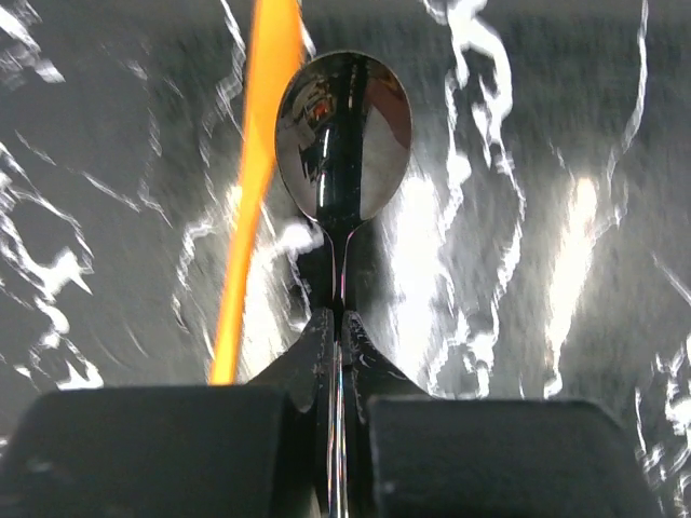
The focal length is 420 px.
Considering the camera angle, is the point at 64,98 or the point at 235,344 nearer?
the point at 64,98

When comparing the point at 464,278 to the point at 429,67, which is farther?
the point at 464,278

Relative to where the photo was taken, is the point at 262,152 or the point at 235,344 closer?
the point at 262,152

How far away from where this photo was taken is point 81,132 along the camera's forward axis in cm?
12.6

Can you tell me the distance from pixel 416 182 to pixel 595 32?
0.07m

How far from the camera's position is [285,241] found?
0.461 ft

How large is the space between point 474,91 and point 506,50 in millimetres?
14

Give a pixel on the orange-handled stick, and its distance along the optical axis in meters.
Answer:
(254,194), 0.134 meters

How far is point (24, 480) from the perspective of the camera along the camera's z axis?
30 mm

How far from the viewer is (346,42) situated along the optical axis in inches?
4.66

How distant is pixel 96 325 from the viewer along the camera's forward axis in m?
0.15

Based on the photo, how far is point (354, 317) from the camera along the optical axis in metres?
0.13

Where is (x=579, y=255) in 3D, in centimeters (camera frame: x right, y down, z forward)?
(8.0, -0.3, 14.5)

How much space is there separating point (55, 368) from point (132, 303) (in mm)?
44

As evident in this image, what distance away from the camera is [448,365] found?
0.528 feet

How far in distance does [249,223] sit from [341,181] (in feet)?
0.12

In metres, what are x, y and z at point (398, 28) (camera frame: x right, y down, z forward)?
(0.015, -0.066, 0.117)

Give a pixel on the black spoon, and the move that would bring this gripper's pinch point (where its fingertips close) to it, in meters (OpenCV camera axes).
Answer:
[343, 134], offset (0.001, -0.054, -0.035)

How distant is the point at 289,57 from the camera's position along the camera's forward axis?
0.393 feet
